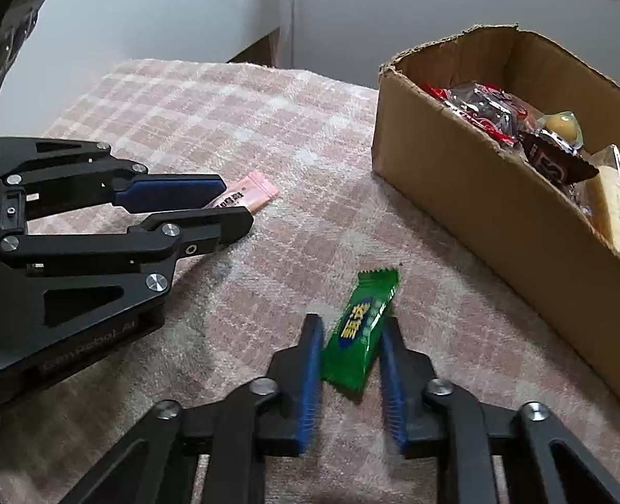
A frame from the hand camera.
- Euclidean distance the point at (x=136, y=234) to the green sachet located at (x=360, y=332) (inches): 3.4
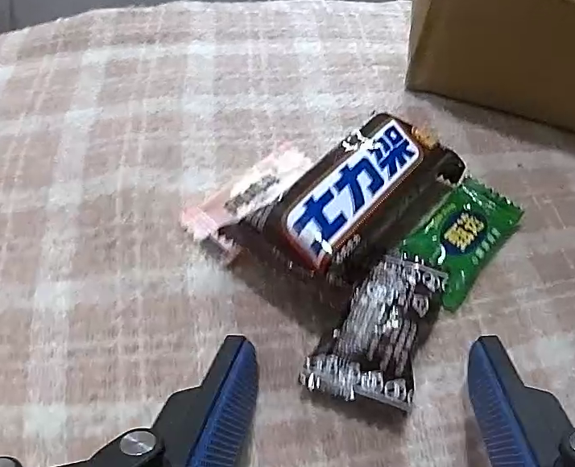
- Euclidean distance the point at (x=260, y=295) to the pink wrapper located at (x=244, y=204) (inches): 1.2
